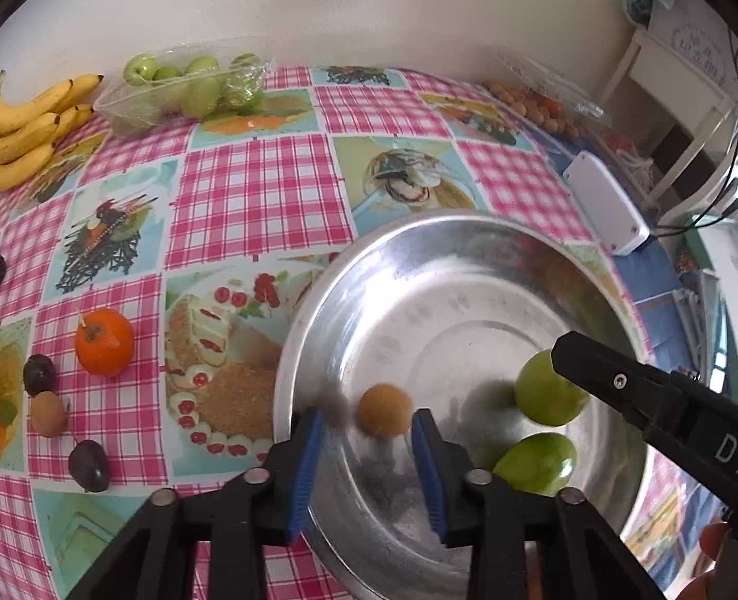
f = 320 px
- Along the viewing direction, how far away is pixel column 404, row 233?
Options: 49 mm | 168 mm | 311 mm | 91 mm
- 168 mm
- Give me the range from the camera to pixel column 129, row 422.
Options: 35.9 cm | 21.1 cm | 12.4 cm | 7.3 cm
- 12.4 cm
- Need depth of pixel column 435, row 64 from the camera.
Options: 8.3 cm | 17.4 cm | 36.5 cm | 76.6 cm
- 36.5 cm
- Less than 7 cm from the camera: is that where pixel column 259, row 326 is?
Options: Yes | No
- No
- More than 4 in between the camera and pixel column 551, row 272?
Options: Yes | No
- Yes
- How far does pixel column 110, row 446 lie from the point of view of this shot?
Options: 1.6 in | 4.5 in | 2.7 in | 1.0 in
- 4.5 in
